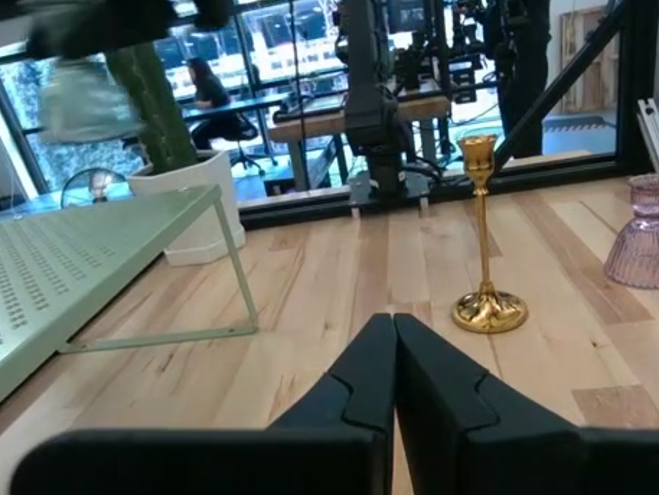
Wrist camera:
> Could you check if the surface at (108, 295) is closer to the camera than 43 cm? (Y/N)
Y
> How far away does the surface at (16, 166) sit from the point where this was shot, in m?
4.772 m
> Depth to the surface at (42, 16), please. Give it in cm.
33.6 cm
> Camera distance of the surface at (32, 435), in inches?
15.9 in
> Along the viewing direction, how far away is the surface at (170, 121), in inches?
26.2 in
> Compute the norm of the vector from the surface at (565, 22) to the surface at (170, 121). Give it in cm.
288.2 cm
